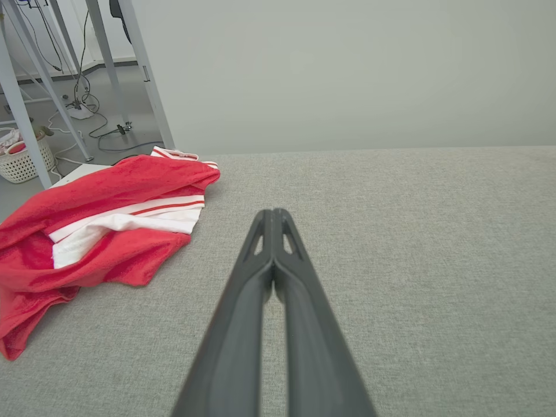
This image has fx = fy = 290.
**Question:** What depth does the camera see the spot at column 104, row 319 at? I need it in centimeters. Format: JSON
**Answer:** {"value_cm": 23.8}

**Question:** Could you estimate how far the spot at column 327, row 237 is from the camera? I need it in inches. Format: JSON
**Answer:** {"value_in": 11.5}

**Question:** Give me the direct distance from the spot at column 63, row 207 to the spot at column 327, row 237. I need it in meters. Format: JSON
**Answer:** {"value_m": 0.259}

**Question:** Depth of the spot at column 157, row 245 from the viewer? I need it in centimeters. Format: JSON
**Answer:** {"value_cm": 27.0}

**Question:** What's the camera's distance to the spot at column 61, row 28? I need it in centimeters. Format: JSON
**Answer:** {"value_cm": 173.4}

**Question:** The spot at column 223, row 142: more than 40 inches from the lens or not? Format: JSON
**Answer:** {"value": false}

